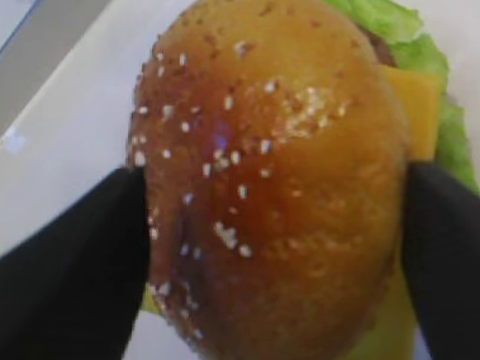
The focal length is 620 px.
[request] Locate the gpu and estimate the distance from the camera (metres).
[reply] No gpu in view, so I can't say.
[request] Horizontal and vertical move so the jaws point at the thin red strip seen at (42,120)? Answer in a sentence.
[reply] I can't tell, because I don't see any thin red strip.
[request] In the wrist camera's image, what's the vertical gap between the lettuce seen at (400,31) and the gripper's pointing direction? Tell me briefly.
[reply] Moving 0.022 m up aligns it.
